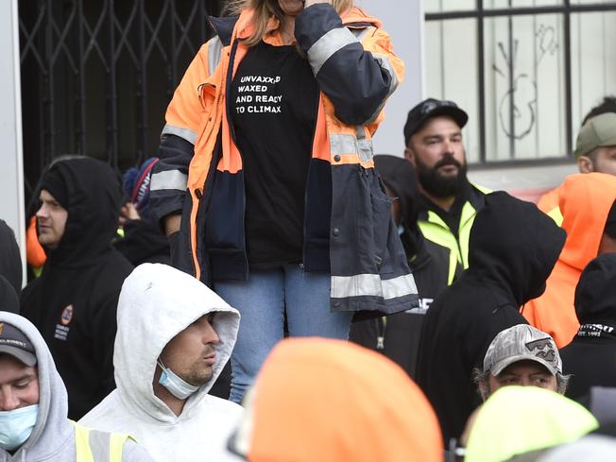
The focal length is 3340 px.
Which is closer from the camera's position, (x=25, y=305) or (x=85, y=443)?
(x=85, y=443)

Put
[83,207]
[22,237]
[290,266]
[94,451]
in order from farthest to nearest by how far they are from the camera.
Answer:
[22,237] → [83,207] → [290,266] → [94,451]

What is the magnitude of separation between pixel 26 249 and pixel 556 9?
13.6 ft

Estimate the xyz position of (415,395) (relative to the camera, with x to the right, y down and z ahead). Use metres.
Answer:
(0.21, 0.32, 6.49)

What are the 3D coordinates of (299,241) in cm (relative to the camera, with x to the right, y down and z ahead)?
(-3, 3, 1108)

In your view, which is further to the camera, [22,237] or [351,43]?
[22,237]

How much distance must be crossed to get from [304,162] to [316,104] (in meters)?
0.23

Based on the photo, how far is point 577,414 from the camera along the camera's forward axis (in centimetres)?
724

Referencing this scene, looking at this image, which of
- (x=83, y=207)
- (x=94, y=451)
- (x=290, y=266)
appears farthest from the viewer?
(x=83, y=207)

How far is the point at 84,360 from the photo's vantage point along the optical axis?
12.5 meters

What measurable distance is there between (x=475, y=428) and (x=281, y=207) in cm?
404

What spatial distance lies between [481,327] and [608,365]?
533mm

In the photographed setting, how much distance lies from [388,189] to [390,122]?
3110mm

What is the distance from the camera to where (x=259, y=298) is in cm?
1113

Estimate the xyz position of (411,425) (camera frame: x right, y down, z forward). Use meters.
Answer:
(0.19, 0.37, 6.29)

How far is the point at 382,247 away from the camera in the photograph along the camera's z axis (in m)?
10.9

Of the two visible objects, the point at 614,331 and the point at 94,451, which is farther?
the point at 614,331

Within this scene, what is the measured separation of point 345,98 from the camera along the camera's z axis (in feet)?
34.9

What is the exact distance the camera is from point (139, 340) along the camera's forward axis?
10188 mm

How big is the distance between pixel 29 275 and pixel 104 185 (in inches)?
170

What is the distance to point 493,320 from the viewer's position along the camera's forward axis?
1125cm

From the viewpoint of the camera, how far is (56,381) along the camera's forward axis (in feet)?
31.4

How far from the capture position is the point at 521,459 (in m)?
6.72
